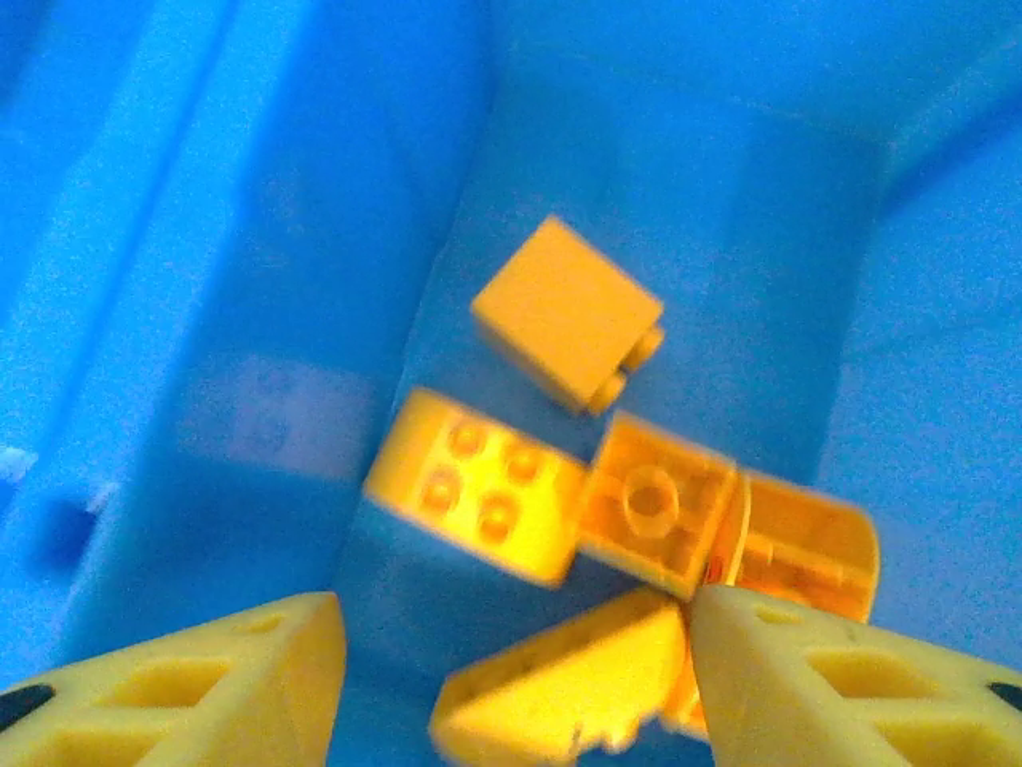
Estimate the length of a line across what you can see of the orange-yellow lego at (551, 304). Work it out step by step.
Actual size ≈ 4.3 cm
Opposite edges: (505, 266), (632, 370)
Apparent size = √((632 − 505)² + (370 − 266)²) = 164 px
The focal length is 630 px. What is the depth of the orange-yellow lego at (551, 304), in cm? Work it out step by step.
Distance = focal length × actual size / apparent size = 630 × 4.3 / 164 = 16.5 cm
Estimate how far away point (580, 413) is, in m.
0.180
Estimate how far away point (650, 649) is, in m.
0.145
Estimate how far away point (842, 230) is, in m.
0.191
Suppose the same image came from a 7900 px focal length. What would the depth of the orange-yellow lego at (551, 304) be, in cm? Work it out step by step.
Distance = focal length × actual size / apparent size = 7900 × 4.3 / 164 = 207.1 cm
